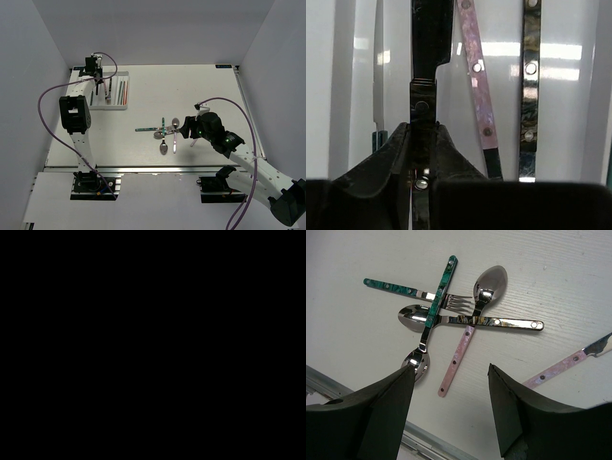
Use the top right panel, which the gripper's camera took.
The dark patterned handle at (530, 79) sits 21 cm from the camera.
From the lens, the dark-handled knife at (431, 26) is about 12 cm away.
Going straight from the teal-handled knife at (378, 57) to the pink handle at (476, 79) covers 8 cm.
Measured from the camera, the pink handle at (476, 79) is 22 cm away.
In camera coordinates, the teal-handled knife at (378, 57) has a depth of 23 cm.
